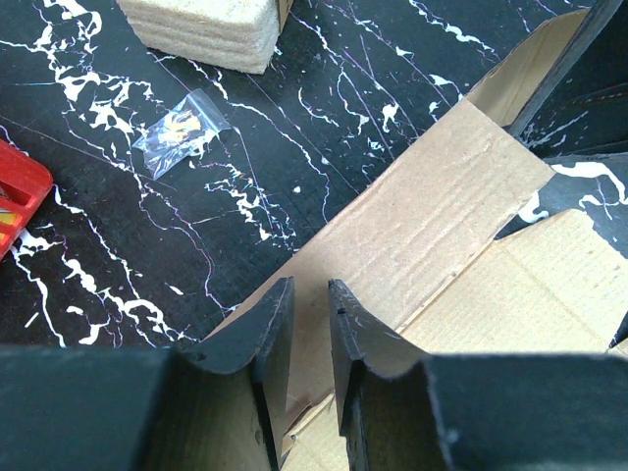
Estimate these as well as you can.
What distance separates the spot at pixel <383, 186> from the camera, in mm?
Its depth is about 160 millimetres.
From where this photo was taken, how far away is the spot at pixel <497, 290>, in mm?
Approximately 232 millimetres.
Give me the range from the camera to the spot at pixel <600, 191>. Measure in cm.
I'd say 24.2 centimetres.
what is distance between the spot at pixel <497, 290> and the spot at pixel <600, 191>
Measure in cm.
Around 9.4 centimetres, point to point.
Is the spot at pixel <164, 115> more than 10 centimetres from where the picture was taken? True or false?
True.
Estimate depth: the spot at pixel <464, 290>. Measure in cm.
23.4 centimetres.
